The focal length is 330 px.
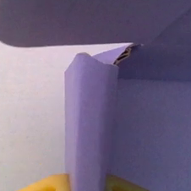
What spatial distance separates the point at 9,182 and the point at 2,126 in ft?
0.073

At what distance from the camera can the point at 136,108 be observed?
0.470 feet

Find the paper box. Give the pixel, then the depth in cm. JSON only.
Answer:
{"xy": [90, 121], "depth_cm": 6.6}

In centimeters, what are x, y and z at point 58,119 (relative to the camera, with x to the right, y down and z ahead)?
(-1.6, 1.0, 14.0)

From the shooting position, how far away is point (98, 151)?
67 mm

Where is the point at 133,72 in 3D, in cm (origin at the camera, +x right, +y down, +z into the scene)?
(1.6, -1.0, 13.6)

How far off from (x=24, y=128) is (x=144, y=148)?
0.167ft

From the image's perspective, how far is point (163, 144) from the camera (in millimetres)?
145

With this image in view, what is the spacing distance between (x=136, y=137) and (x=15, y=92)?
54mm

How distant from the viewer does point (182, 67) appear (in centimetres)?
13.0

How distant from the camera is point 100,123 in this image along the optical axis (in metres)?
0.067

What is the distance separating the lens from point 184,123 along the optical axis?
147 millimetres

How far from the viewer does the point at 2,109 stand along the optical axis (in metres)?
0.136

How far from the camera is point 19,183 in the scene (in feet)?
0.442

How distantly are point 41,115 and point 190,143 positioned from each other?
6.5 centimetres
